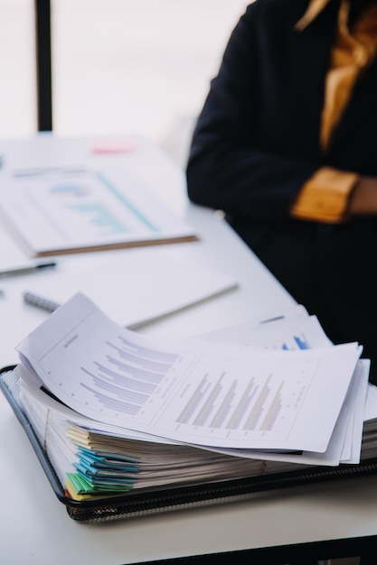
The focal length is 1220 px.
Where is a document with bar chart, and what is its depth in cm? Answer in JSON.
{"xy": [191, 383], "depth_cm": 105.8}
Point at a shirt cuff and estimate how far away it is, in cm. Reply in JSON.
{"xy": [325, 197], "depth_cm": 154.1}
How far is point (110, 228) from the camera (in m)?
1.418
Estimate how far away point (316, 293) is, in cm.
157.6
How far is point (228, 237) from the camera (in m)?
1.449
